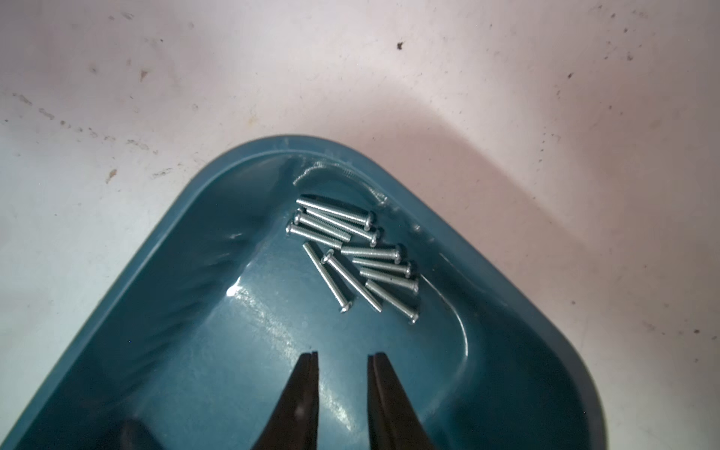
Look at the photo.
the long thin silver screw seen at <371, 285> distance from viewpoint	14.4 centimetres
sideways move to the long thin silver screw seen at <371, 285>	1.0 centimetres to the right
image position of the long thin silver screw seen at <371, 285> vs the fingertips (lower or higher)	higher
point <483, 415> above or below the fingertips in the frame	below
